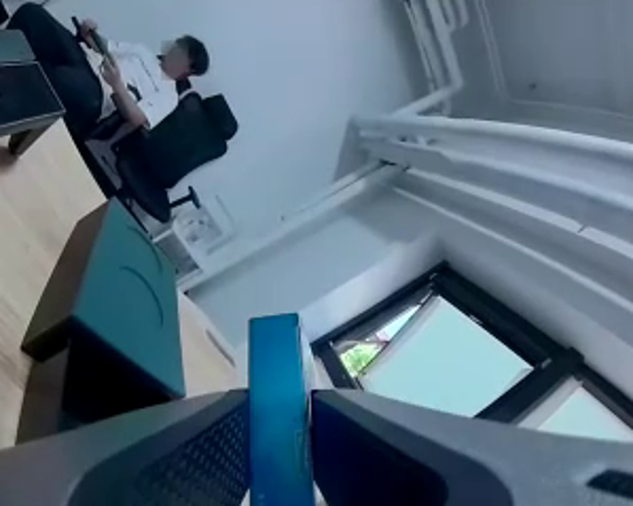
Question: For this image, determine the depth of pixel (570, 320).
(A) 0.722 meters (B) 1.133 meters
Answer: (B)

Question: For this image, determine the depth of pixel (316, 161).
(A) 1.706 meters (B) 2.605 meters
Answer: (B)

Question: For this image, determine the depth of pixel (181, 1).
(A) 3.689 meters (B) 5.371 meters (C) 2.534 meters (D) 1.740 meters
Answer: (D)

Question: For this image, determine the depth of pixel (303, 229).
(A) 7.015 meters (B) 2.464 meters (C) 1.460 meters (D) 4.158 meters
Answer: (B)

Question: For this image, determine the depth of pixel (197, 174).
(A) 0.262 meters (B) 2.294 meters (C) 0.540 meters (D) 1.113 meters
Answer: (B)

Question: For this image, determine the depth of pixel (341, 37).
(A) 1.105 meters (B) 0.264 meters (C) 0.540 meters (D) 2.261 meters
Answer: (D)

